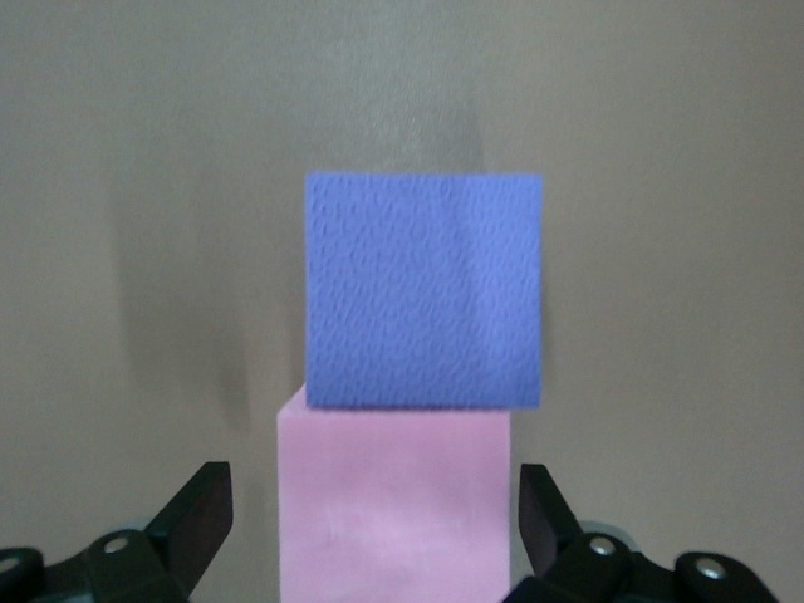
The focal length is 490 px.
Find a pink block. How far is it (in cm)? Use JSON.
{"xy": [395, 495], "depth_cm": 12.3}
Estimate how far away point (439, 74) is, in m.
0.18
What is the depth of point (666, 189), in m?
0.18
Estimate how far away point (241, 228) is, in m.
0.18
